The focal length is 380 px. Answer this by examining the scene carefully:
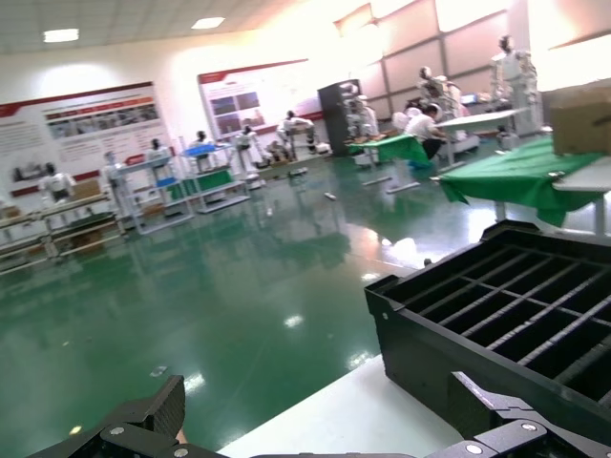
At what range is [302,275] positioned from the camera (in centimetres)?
315.5

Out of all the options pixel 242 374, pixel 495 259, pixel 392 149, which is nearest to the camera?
pixel 495 259

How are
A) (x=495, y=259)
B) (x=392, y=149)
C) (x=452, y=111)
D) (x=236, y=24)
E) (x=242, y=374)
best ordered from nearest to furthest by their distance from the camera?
(x=495, y=259) < (x=242, y=374) < (x=392, y=149) < (x=452, y=111) < (x=236, y=24)

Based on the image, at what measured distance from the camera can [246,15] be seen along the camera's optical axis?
22.043ft

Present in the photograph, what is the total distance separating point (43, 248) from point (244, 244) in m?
3.544

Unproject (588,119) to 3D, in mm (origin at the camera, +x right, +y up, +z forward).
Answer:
(1252, 471, 1623)

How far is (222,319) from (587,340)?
2551 mm

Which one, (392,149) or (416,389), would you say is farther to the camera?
(392,149)

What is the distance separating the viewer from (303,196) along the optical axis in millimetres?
5787

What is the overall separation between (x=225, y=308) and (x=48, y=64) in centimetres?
581.7

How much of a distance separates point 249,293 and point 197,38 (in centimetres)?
587.7

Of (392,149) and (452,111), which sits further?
(452,111)

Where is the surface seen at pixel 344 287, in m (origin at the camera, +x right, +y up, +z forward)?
(0.306, -0.448, 2.781)

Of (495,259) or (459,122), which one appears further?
(459,122)

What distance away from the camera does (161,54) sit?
677.4 centimetres

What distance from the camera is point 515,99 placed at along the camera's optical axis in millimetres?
4944

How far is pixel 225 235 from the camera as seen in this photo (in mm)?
4815

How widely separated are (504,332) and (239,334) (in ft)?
7.252

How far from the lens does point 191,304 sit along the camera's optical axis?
10.231 feet

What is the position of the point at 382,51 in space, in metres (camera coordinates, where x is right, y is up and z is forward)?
(1.605, 3.560, 7.525)

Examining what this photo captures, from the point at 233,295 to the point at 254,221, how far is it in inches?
82.42

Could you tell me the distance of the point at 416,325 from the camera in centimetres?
48.1

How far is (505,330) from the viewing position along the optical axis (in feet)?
1.645
